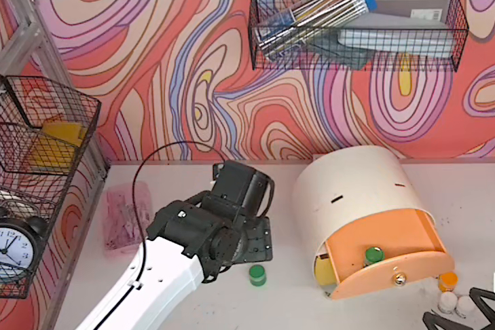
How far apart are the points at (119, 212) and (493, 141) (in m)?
0.905
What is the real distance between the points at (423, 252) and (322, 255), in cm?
17.6
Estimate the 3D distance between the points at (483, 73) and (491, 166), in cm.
26.1
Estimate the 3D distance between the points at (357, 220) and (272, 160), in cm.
51.3
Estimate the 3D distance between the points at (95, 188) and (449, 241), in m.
0.861
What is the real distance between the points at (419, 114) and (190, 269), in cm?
81.1
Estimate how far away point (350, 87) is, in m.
1.116
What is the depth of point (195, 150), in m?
1.235
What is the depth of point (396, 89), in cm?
111.5
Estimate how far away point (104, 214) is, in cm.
111.8
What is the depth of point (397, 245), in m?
0.853
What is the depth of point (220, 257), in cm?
55.1
